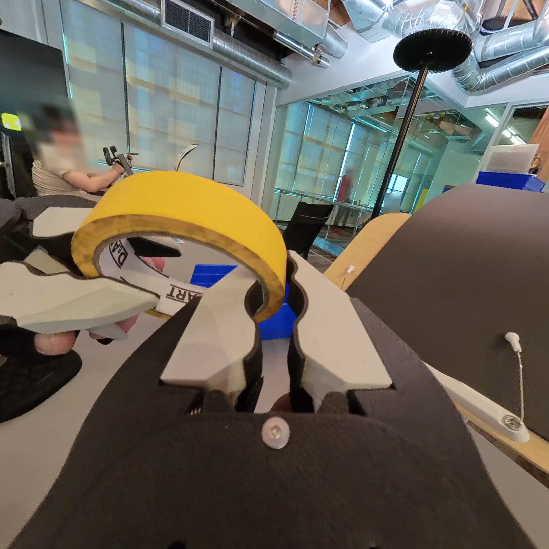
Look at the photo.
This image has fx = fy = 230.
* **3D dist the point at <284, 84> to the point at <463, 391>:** 543.4 cm
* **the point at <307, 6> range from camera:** 266.2 cm
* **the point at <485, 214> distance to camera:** 36.7 cm
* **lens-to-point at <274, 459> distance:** 4.6 cm
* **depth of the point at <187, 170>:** 462.7 cm
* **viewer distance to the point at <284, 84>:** 426.6 cm
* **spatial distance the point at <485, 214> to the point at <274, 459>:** 48.4 cm
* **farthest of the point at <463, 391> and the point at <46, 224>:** the point at <463, 391>
